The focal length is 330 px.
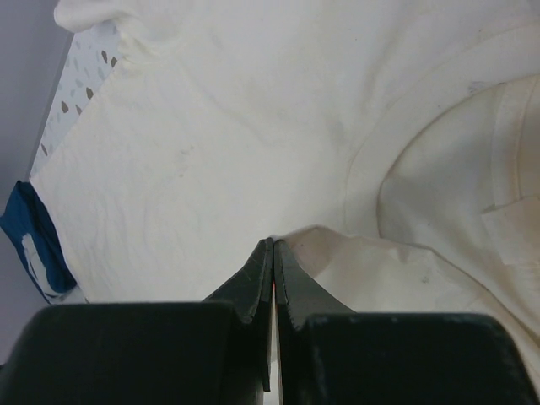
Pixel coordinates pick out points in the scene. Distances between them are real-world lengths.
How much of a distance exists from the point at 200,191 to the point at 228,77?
0.106 metres

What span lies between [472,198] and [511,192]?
0.017 m

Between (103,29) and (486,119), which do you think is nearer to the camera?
(486,119)

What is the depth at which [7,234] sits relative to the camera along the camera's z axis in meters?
0.713

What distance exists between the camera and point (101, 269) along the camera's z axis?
0.514 m

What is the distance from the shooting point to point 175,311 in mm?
33

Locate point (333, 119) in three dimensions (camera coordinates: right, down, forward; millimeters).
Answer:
(35, -54, 204)

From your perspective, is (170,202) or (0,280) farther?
(0,280)

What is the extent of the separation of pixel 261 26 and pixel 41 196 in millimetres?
551

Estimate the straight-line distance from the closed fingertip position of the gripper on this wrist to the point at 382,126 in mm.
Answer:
96

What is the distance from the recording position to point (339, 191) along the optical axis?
0.714 ft

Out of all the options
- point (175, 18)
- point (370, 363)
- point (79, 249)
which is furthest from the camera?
point (79, 249)

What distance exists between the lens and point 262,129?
238 millimetres

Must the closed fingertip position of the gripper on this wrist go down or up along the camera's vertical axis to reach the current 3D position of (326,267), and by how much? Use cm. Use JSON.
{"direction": "down", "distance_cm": 2.2}

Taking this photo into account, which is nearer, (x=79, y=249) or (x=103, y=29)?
(x=103, y=29)

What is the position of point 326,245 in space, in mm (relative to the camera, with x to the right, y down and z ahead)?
(33, 25, 220)

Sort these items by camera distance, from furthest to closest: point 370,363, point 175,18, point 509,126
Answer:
point 175,18 → point 509,126 → point 370,363

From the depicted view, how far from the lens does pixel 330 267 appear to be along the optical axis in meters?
0.223

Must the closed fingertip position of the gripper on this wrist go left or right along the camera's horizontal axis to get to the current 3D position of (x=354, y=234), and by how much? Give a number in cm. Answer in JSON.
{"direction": "right", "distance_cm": 5.3}

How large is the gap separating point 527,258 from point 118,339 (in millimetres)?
196

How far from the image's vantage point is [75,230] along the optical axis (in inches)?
20.89

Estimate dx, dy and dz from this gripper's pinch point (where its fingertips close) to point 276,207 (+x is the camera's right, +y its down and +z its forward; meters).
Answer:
(0.001, -0.018, 0.105)

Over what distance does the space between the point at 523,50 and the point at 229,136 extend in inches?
7.30

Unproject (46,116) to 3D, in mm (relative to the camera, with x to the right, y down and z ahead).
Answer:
(-321, -128, 457)

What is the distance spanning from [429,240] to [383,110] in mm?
80

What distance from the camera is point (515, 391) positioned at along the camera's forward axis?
0.029 meters

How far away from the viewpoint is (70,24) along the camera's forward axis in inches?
11.63
